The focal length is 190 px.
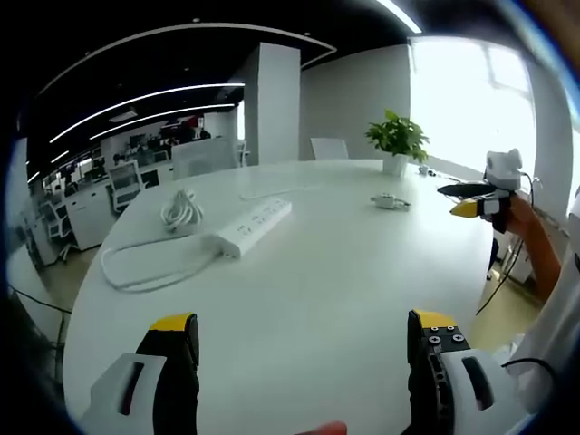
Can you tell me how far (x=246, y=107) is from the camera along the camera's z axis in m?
2.641

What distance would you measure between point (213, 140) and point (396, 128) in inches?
44.34

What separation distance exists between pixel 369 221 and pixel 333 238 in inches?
4.63

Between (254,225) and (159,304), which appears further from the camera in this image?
(254,225)

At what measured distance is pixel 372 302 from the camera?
20.7cm

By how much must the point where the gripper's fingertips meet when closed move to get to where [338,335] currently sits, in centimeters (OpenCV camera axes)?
(4.3, 6.0, 4.5)

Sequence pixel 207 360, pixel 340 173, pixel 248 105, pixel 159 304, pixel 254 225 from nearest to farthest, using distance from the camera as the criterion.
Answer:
pixel 207 360, pixel 159 304, pixel 254 225, pixel 340 173, pixel 248 105

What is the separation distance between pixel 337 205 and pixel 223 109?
5.338 metres

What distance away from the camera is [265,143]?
2.612 metres

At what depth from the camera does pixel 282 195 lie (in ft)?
1.836

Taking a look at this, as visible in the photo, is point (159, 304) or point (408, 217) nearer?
point (159, 304)

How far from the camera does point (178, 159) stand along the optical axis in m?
1.020

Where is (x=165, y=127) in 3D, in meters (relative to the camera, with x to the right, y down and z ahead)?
(-3.288, -2.438, 3.409)

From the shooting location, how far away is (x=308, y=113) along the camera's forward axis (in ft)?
10.856

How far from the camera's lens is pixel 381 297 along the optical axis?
0.212 m

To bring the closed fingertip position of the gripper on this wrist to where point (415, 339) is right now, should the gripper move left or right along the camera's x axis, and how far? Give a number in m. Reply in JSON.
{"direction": "right", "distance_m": 0.065}

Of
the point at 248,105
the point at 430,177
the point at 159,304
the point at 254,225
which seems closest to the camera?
the point at 159,304

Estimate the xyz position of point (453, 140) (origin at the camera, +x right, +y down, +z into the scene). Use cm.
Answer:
(178.8, -98.4, 150.3)

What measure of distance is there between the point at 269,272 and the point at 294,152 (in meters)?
2.928

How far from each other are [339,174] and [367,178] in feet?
0.427

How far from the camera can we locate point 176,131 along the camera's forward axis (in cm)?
359.3

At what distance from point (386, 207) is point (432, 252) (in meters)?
0.212

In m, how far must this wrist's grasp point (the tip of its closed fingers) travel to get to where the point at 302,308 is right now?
0.090

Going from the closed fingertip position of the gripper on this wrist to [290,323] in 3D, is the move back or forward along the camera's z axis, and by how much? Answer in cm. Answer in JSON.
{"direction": "forward", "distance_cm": 6.0}

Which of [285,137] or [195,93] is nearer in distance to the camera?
[285,137]

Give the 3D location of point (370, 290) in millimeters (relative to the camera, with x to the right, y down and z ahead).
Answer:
(92, 82, 224)

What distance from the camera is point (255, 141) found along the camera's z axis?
2639mm
